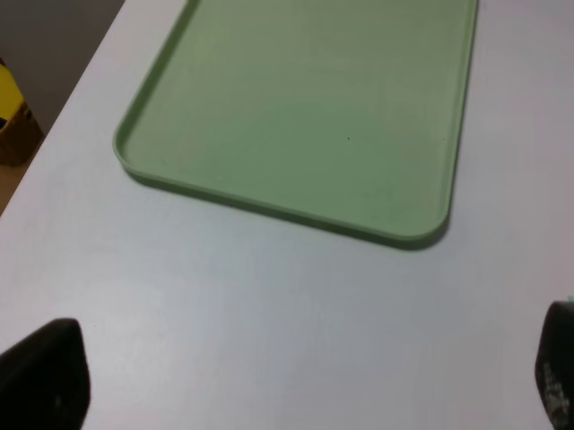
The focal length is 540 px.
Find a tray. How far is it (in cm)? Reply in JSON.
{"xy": [305, 107], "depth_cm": 46.7}
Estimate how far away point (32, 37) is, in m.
0.865
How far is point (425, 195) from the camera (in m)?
0.421
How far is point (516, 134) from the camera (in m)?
0.459
